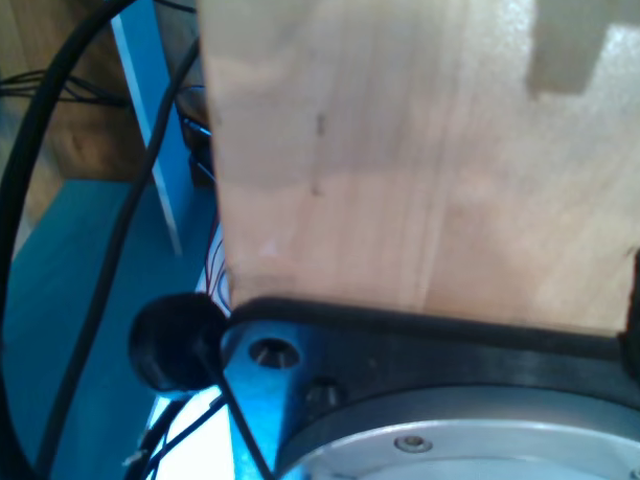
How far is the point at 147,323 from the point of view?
0.162 meters

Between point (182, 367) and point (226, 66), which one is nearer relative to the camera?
point (226, 66)

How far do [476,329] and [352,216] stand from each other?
41 mm

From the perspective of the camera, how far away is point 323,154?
11.6cm

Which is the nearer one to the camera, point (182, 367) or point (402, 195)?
point (402, 195)

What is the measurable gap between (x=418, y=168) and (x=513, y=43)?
27mm

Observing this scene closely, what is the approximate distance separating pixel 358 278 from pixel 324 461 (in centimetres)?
4.9

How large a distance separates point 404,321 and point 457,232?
0.093 feet

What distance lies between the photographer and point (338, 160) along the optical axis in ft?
0.383

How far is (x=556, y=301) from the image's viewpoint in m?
0.135

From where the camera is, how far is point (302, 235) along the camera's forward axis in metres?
0.131

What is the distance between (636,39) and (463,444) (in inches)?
3.57

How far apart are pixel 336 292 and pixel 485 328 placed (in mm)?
34

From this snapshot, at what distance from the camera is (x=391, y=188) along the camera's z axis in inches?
4.71

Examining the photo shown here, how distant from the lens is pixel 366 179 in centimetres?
11.9

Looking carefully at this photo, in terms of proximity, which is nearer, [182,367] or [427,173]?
[427,173]

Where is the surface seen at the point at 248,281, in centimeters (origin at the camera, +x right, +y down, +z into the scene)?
(-1.6, 1.0, 14.5)

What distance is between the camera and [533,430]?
0.447ft

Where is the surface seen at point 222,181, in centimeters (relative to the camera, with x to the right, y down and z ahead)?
(-1.9, -1.1, 12.5)

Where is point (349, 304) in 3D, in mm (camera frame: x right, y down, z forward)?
(7, 15, 145)

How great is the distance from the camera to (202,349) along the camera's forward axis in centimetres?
16.3
